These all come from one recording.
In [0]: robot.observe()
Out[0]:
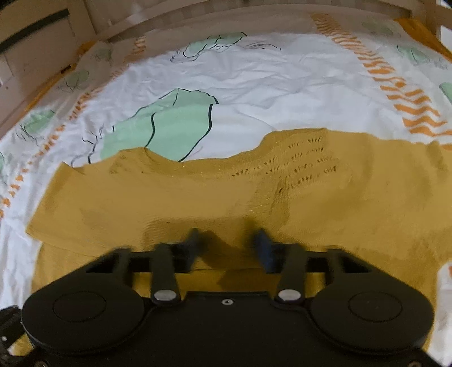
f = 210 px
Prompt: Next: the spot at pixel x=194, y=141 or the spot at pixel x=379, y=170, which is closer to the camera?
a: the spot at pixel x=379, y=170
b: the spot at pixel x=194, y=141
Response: a

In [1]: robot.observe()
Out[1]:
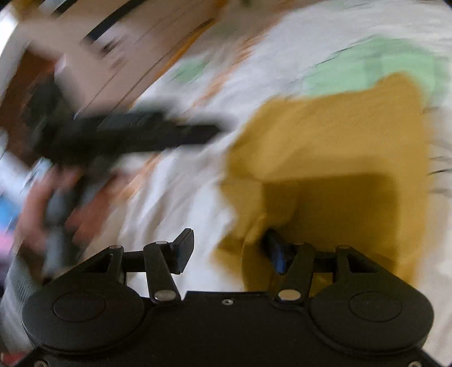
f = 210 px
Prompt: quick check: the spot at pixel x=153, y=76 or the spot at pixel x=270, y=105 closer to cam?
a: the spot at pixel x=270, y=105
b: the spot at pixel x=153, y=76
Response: a

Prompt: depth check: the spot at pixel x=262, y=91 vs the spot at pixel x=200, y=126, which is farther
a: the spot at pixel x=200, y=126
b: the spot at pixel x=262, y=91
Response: b

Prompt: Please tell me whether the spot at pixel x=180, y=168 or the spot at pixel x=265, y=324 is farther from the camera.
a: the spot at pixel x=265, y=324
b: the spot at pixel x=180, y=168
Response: b

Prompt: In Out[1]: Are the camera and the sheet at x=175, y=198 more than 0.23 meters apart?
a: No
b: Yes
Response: b

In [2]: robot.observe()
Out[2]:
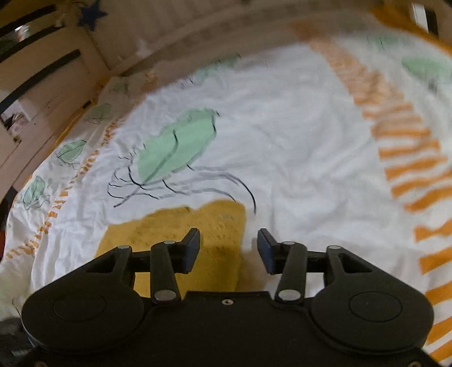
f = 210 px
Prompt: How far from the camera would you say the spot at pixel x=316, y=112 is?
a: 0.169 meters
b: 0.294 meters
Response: b

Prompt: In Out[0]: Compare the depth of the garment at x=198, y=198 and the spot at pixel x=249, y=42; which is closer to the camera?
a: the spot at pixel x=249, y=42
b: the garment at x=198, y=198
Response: b

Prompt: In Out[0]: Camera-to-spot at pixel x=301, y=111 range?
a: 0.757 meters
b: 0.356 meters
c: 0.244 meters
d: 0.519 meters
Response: c

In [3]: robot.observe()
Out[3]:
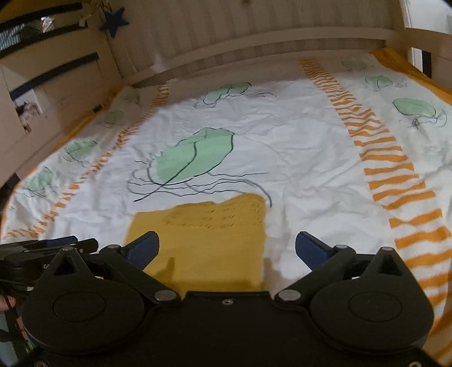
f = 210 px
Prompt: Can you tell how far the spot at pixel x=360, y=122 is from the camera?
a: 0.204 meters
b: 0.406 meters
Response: b

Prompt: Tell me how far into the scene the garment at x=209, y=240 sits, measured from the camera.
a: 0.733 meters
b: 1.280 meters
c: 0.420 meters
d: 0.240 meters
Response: d

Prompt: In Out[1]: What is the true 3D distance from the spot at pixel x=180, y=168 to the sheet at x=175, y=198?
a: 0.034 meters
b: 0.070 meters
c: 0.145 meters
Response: b

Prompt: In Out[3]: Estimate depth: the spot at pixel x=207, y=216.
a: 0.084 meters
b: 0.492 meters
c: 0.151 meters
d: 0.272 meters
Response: d

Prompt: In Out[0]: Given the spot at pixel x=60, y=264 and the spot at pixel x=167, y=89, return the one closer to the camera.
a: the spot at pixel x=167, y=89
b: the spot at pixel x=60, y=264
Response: b

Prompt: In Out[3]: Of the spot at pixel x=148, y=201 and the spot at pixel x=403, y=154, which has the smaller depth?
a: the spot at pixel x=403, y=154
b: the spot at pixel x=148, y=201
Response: a

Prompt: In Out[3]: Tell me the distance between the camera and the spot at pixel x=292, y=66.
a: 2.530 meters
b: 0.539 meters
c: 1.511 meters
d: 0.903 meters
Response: d

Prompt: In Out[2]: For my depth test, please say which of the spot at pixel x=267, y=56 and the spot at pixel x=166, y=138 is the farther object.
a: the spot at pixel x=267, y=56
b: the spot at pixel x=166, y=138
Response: a

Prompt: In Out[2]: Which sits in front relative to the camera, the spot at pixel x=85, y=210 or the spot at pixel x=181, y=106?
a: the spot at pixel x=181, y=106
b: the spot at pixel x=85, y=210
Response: b

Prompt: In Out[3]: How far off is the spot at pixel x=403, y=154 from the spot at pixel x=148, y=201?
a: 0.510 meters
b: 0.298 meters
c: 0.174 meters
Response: a

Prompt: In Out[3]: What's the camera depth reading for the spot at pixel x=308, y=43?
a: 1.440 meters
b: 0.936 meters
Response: b

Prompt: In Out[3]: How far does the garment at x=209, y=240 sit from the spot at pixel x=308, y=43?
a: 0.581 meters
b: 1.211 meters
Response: b

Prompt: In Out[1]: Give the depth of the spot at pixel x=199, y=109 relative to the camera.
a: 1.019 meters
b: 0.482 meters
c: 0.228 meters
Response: b

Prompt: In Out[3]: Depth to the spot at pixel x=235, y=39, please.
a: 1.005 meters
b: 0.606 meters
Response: a

